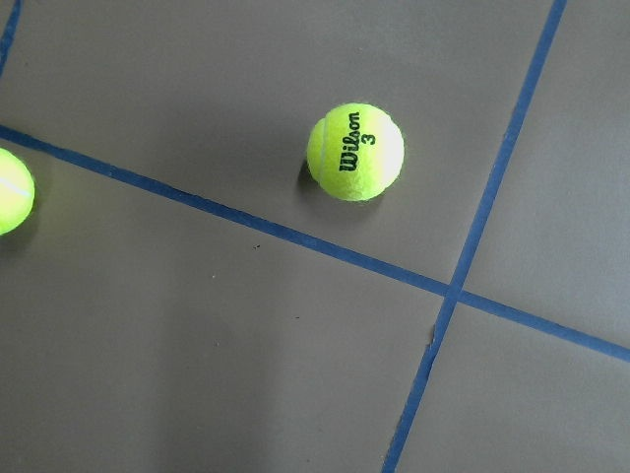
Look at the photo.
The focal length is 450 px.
Estimate depth: the spot at pixel <268, 332>.
(1) 36.2 cm (2) 70.2 cm
1
What distance is the spot at pixel <258, 169> from the camera at?
(1) 17.7 cm (2) 36.0 cm
2
Okay, the spot at pixel <498, 70> versus the spot at pixel <341, 123>: which one's closer to the camera?
(1) the spot at pixel <498, 70> (2) the spot at pixel <341, 123>
2
distance camera the spot at pixel <582, 185>
(1) 53.0 cm (2) 24.3 cm (3) 35.9 cm (4) 16.4 cm
3
Find the depth of the spot at pixel <73, 262>.
(1) 74.0 cm (2) 36.2 cm
2
Distance of the spot at pixel <87, 412> from the lens?
(1) 120.5 cm (2) 36.4 cm (3) 66.3 cm (4) 219.1 cm
2
